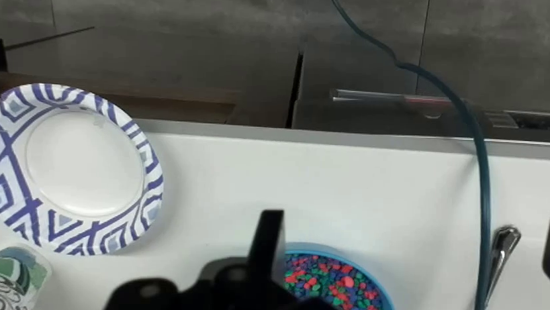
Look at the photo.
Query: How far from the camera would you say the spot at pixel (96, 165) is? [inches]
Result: 17.8in
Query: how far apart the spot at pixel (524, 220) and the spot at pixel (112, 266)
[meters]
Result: 0.404m
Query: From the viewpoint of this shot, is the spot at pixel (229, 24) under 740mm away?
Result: no
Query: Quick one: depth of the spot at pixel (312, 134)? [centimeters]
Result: 45.2cm
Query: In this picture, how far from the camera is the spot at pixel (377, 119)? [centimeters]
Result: 50.0cm
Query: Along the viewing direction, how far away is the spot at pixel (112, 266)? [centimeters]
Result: 49.1cm
